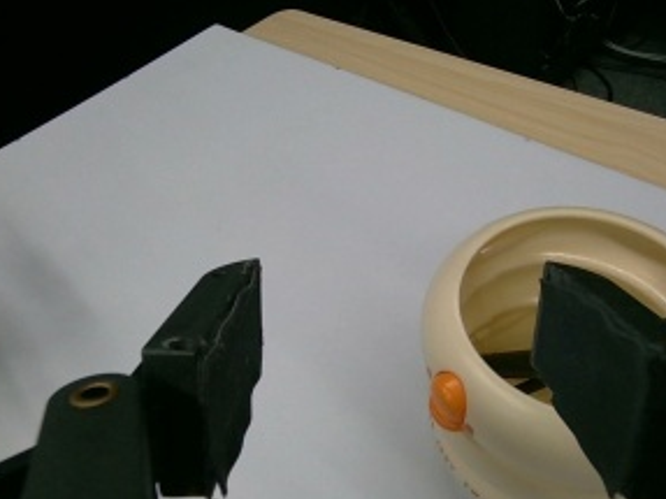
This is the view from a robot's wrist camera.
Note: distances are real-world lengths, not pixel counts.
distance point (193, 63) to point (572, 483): 52 cm
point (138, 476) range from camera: 5 cm
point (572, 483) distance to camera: 15 cm
